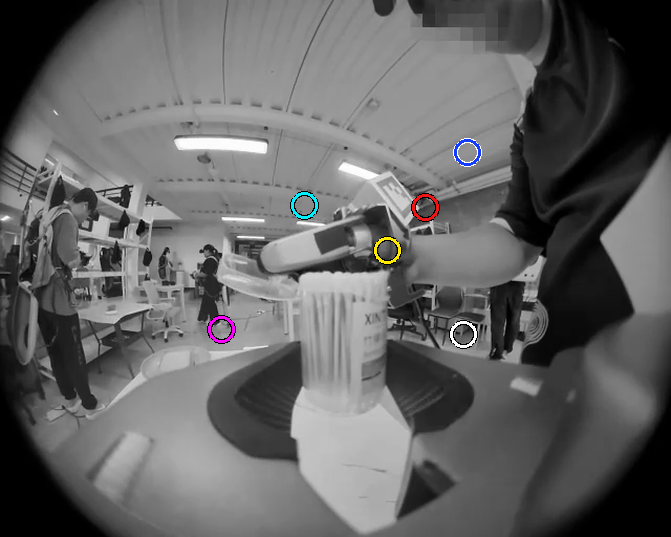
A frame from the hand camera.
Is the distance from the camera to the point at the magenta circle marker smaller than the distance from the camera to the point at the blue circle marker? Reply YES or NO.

NO.

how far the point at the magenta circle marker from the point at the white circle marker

13.6 ft.

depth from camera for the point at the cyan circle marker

13.8 ft.

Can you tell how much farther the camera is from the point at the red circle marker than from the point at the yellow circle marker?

10.2 ft.

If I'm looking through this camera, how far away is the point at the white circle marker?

6.8 ft.

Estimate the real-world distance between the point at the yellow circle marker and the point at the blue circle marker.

10.2 ft.

